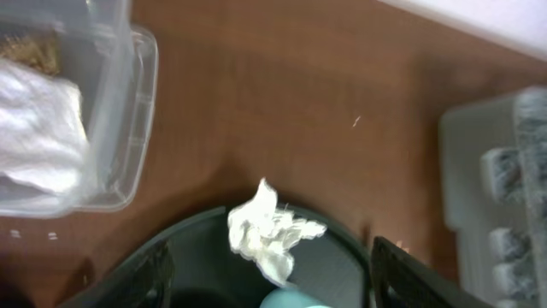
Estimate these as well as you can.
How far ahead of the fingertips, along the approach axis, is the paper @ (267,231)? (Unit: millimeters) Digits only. 158
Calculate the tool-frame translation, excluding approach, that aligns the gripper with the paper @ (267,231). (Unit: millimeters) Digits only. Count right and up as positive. (-7, -130)
